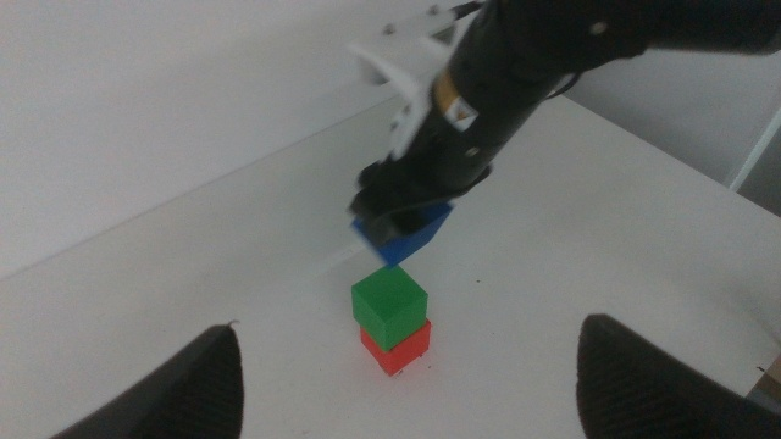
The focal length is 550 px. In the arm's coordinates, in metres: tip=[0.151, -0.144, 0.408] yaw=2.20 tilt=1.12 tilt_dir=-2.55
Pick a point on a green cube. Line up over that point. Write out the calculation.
Green cube: at (388, 298)
Going straight down, the gripper lands: below the image
Offset right in the image ≈ 0.009 m
Offset up in the image ≈ 0.225 m
Image right, in the arm's axes = (cos(yaw), sin(yaw)) = (cos(2.20), sin(2.20)) = (-0.589, 0.808)
Image up, in the arm's axes = (-sin(yaw), cos(yaw)) = (-0.808, -0.589)
Move = offset right * image right + offset up * image up = 0.009 * (-0.589, 0.808) + 0.225 * (-0.808, -0.589) = (-0.187, -0.125) m
Target = tip + move = (0.151, -0.144) + (-0.187, -0.125) = (-0.036, -0.269) m
Length of the move = sqrt((-0.187)^2 + (-0.125)^2) = 0.225 m
Lined up already (within 0.02 m)? 0.225 >= 0.02, so no
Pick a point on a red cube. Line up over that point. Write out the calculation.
Red cube: at (394, 359)
Going straight down, the gripper lands: below the image
Offset right in the image ≈ 0.017 m
Offset up in the image ≈ 0.207 m
Image right, in the arm's axes = (cos(yaw), sin(yaw)) = (cos(2.20), sin(2.20)) = (-0.589, 0.808)
Image up, in the arm's axes = (-sin(yaw), cos(yaw)) = (-0.808, -0.589)
Move = offset right * image right + offset up * image up = 0.017 * (-0.589, 0.808) + 0.207 * (-0.808, -0.589) = (-0.177, -0.108) m
Target = tip + move = (0.151, -0.144) + (-0.177, -0.108) = (-0.026, -0.252) m
Length of the move = sqrt((-0.177)^2 + (-0.108)^2) = 0.207 m
Lined up already (within 0.02 m)? 0.207 >= 0.02, so no
